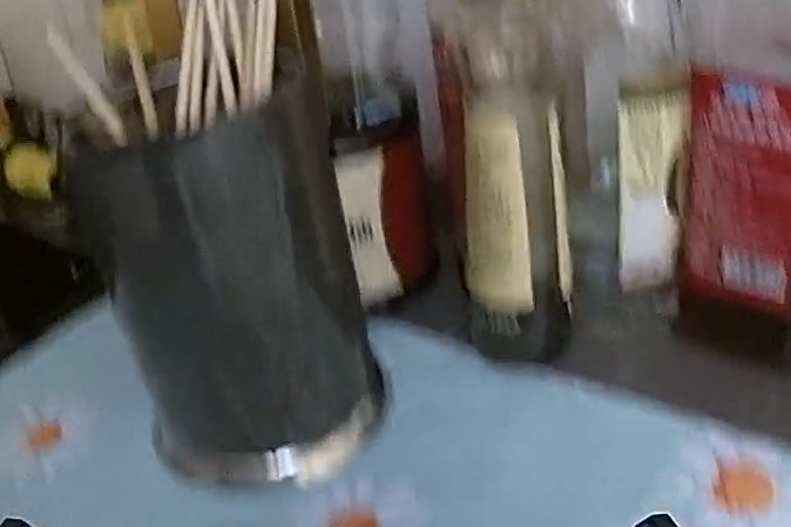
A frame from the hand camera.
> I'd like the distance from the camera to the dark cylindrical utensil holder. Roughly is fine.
~252 mm
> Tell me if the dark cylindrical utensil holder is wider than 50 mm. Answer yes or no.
yes
